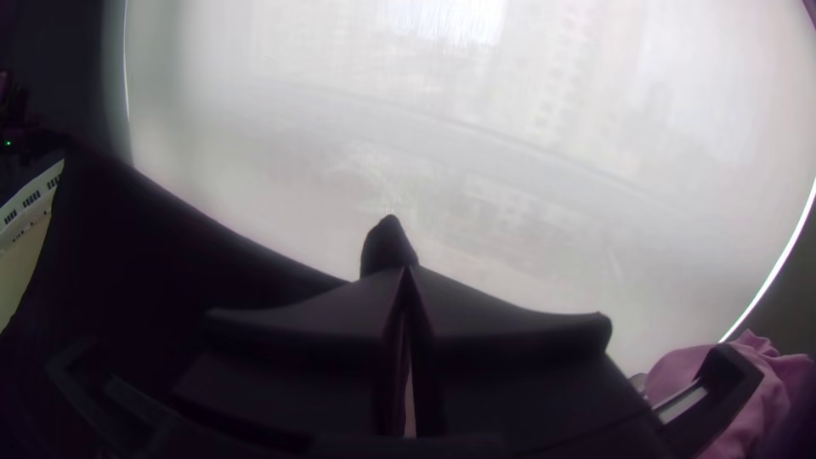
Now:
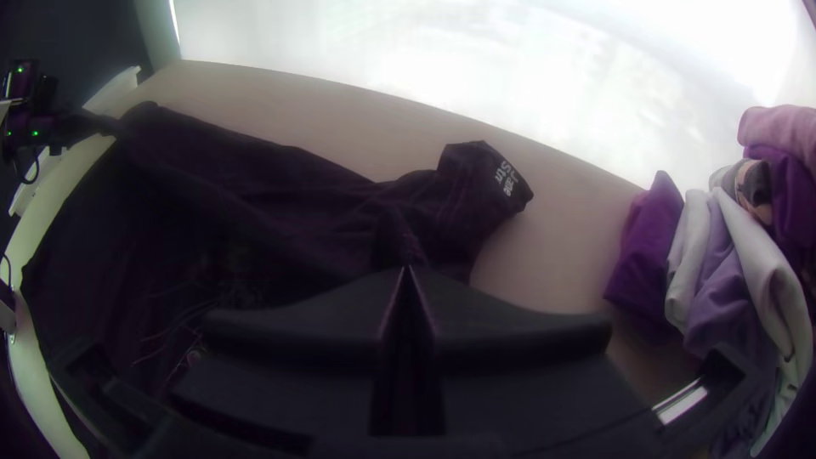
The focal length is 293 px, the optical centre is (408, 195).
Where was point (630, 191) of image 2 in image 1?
hidden
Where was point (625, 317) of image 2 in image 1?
out of view
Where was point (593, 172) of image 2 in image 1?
hidden
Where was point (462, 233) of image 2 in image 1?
out of view
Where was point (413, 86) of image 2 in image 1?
[320, 250]
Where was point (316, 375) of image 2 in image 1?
on the gripper
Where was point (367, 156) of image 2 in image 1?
hidden
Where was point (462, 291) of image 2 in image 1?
on the gripper
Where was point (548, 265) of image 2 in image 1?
out of view
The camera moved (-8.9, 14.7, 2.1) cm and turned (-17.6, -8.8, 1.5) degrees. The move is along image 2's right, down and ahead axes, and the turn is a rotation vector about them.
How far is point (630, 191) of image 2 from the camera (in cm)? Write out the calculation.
Match in image 1: hidden, so can't triangulate
Estimated depth ≈ 27.5 cm
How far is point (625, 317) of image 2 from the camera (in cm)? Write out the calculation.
Match in image 1: out of view, so can't triangulate
Estimated depth ≈ 17.8 cm
